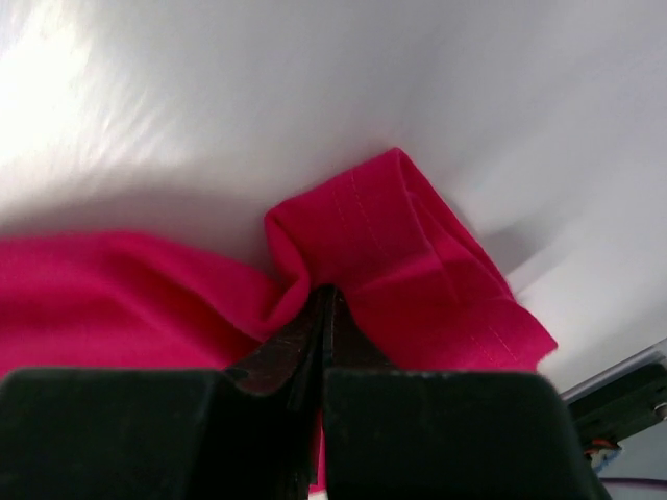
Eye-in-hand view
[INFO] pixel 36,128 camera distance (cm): 9.5
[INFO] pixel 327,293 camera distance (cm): 13.6
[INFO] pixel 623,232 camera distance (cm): 15.5
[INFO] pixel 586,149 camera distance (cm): 12.7
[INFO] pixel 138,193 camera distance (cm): 11.0
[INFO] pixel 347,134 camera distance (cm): 11.0
